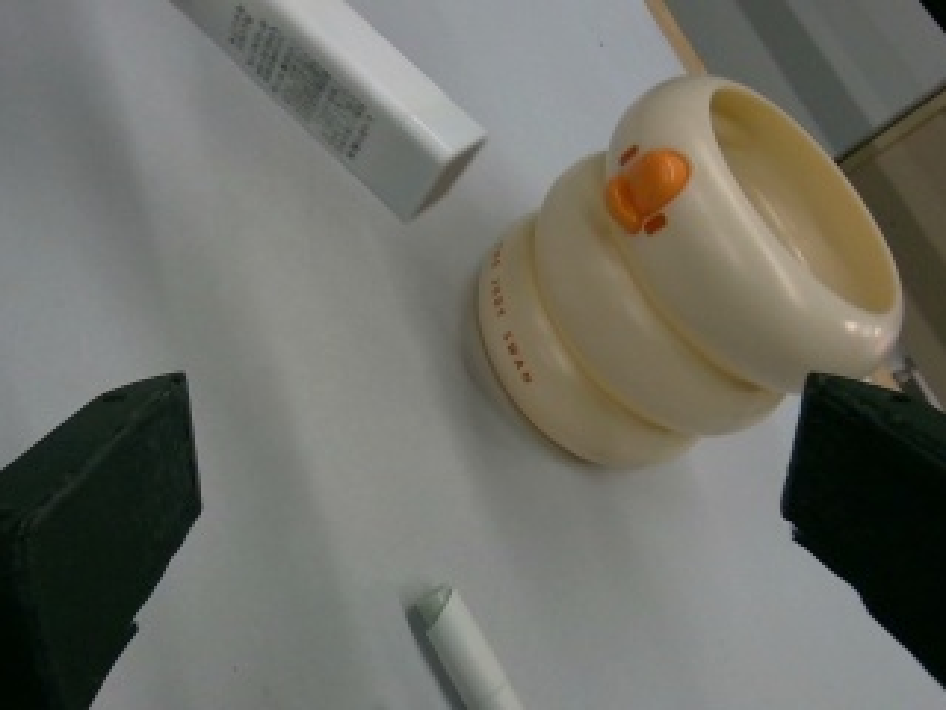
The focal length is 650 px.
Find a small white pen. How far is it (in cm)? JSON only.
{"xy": [465, 652], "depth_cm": 16.1}
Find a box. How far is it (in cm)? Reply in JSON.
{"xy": [338, 96], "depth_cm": 12.4}
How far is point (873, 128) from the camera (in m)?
1.27
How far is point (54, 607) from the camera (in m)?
0.06
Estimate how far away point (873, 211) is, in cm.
131.6
